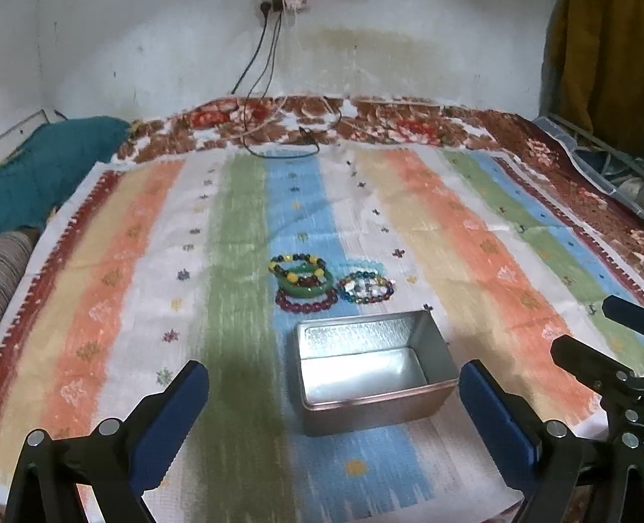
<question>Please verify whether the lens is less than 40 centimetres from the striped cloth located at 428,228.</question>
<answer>No.</answer>
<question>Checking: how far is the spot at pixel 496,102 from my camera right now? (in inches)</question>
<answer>About 41 inches.</answer>
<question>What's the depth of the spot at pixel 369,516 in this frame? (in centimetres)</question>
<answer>About 19 centimetres.</answer>
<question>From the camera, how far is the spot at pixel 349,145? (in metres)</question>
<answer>About 0.79 metres.</answer>
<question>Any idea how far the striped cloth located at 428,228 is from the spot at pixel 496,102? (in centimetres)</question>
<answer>About 98 centimetres.</answer>
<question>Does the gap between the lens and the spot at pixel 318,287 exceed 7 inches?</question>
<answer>Yes.</answer>
